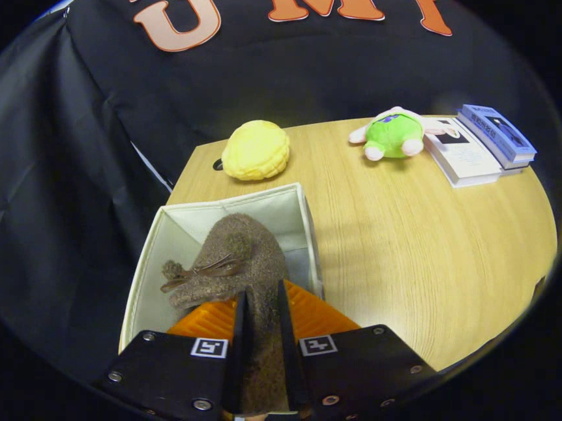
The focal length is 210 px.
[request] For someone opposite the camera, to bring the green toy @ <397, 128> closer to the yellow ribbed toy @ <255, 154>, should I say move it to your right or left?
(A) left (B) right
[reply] (B)
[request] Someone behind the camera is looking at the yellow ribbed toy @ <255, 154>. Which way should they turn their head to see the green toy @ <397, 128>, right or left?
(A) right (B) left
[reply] (A)
